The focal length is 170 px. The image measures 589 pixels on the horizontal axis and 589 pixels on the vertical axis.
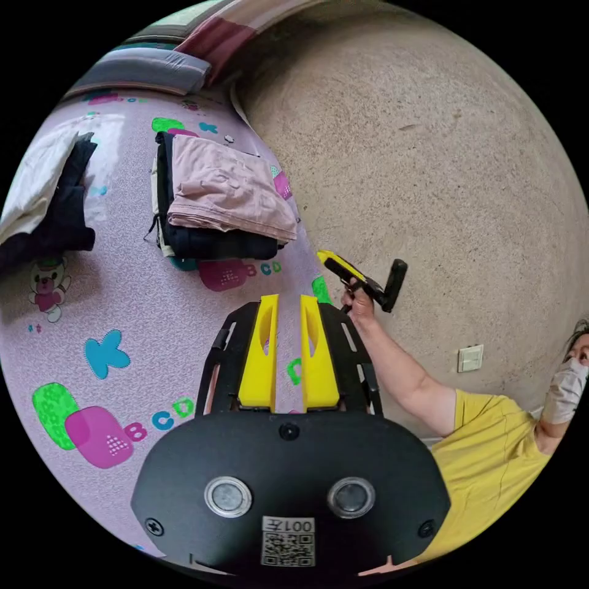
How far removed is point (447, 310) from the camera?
0.354 meters

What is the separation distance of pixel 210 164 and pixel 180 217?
5.38 inches

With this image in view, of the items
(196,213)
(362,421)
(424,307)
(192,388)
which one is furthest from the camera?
(424,307)

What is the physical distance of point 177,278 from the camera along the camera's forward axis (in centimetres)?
30.9

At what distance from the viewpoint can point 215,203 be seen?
0.745ft

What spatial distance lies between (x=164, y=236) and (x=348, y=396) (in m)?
0.323

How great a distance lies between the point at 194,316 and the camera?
1.072ft

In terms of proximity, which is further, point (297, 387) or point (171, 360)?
point (297, 387)

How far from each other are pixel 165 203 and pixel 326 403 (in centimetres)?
36.2

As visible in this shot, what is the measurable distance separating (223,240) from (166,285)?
159mm

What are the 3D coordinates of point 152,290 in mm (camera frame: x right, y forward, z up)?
(-290, 267, 16)

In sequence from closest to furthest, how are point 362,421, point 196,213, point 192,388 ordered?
point 362,421
point 196,213
point 192,388

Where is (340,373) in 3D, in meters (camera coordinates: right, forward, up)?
(0.019, 0.072, -0.034)

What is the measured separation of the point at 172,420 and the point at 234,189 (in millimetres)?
450

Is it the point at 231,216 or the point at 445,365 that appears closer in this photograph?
the point at 231,216

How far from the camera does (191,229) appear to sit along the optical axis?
0.730 feet

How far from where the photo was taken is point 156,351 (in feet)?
0.828

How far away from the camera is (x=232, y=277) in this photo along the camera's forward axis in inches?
16.51

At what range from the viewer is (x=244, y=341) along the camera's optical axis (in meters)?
0.083

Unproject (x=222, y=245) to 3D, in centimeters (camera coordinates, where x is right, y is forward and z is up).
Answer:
(-13.3, 27.6, 9.3)

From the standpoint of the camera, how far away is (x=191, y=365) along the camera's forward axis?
0.302 meters

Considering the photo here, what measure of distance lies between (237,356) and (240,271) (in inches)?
15.84
